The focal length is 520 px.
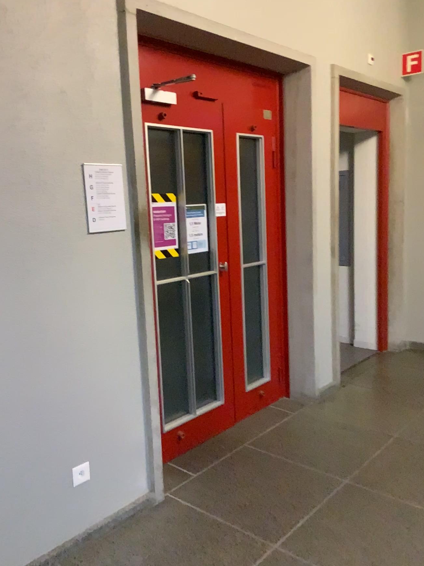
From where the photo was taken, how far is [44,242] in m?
2.11

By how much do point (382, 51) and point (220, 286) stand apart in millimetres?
2615

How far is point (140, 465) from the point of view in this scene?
260 centimetres

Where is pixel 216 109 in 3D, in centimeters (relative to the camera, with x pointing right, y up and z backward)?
(3, 106, -316)

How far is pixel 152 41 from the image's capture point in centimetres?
268

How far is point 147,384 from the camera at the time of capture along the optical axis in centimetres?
257

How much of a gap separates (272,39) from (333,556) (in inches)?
110

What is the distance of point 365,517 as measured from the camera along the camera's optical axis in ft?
8.14

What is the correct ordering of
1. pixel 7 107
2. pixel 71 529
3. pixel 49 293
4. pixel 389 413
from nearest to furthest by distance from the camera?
1. pixel 7 107
2. pixel 49 293
3. pixel 71 529
4. pixel 389 413

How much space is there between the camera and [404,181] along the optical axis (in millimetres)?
4795

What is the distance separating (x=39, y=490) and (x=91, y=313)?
76cm

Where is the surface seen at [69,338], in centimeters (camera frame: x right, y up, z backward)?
(-62, -24, -224)

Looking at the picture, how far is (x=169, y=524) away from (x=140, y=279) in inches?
46.0

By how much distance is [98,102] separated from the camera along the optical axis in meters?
2.26

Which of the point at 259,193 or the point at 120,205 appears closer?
the point at 120,205

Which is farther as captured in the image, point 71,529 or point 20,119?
point 71,529

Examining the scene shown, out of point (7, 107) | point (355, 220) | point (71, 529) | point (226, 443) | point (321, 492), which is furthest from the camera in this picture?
point (355, 220)

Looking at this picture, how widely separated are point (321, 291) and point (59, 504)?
7.59 feet

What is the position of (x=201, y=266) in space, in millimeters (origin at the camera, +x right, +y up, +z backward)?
(-65, 98, -3171)

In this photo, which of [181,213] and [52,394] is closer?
[52,394]

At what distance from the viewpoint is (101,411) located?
2402 millimetres

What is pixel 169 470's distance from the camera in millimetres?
2925

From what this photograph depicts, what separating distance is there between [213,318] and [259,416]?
831 mm
